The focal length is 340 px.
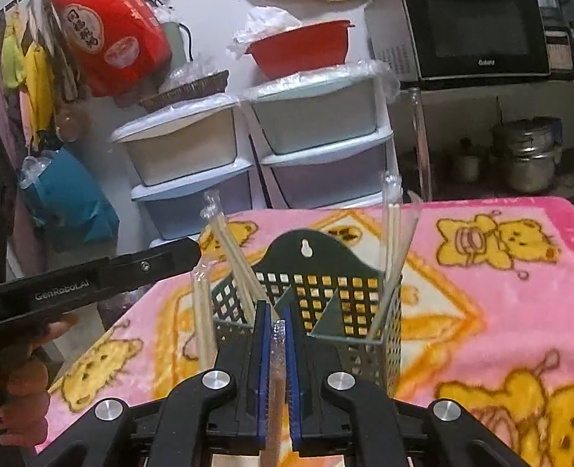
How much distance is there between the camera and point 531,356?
0.892 ft

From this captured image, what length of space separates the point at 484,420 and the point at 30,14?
1643 millimetres

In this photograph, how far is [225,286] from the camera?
34.5 cm

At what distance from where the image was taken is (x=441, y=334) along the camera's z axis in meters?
0.357

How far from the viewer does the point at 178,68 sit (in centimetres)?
83.0

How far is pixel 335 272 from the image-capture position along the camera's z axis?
315 mm

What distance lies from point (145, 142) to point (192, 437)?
866 millimetres

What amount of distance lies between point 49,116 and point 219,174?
723mm

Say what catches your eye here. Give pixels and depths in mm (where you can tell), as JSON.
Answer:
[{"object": "microwave", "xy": [474, 28], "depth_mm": 648}, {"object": "blanket-covered desk", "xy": [559, 307], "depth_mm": 320}, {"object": "perforated holder", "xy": [324, 303]}]

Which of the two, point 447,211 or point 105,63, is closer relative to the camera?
point 447,211

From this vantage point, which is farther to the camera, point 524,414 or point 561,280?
point 561,280

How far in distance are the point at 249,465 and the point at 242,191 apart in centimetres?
72.6

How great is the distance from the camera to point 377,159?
0.860 m

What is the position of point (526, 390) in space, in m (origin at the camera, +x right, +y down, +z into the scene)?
(0.235, 0.154, 0.248)

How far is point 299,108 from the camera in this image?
0.764 meters

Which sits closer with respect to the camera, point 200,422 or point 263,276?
point 200,422

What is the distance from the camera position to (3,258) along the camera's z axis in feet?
0.475

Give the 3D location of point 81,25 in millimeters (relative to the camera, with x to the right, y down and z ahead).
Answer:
(-557, -569, 684)
